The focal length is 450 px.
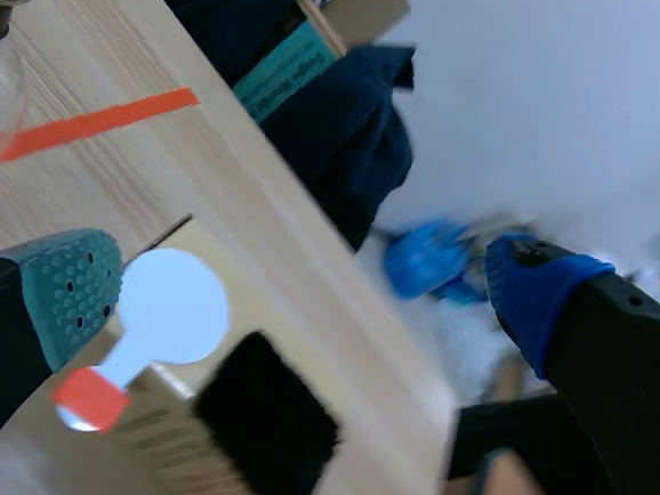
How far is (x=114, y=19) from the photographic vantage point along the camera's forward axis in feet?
1.50

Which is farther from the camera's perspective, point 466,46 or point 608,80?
point 608,80

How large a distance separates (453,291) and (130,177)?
198.0 centimetres

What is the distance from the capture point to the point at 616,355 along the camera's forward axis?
0.07m

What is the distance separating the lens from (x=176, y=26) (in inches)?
20.51

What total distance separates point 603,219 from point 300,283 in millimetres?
2244

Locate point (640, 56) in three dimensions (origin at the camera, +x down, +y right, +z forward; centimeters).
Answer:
(-56.8, 92.0, 126.6)

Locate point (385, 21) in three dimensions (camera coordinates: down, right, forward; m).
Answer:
(-0.297, 0.073, 0.574)

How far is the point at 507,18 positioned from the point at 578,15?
0.20 m

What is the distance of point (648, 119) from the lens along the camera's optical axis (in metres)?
1.54

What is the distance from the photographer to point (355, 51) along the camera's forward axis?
577 millimetres

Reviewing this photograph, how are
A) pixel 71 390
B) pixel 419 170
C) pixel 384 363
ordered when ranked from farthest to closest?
pixel 419 170 → pixel 384 363 → pixel 71 390

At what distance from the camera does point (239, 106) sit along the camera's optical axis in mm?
550

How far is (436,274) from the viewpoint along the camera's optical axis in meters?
1.97

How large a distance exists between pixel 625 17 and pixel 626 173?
2.998 ft

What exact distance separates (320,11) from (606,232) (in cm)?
220.5

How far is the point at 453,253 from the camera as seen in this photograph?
200.7 cm

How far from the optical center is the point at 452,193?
183.4 cm

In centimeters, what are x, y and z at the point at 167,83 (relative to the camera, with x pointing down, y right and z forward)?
(-17.6, -17.4, 47.8)

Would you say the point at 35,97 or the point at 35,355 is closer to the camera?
the point at 35,355

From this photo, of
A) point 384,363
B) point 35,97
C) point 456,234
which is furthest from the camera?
point 456,234

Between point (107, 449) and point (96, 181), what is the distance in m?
0.21

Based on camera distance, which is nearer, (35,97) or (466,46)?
(35,97)
